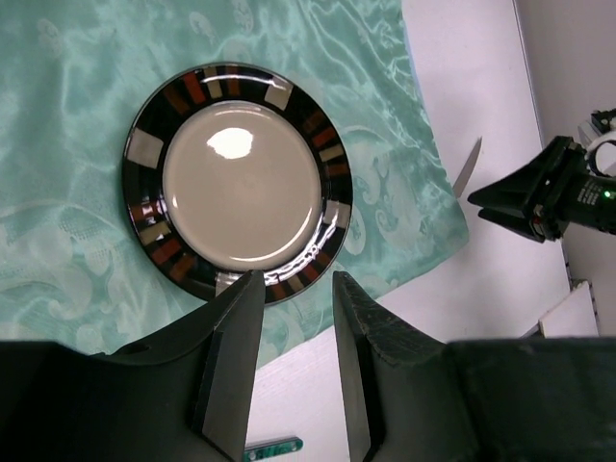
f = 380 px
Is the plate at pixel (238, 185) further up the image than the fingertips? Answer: yes
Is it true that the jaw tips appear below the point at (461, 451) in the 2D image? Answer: no
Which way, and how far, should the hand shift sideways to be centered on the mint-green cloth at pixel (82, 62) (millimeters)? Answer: left by 170 millimeters
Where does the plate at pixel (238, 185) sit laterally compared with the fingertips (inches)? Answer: left by 2.4 inches
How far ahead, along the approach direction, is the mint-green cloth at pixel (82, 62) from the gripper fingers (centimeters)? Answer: approximately 20.5 centimeters
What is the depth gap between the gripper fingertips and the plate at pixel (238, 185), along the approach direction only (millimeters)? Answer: approximately 178 millimeters
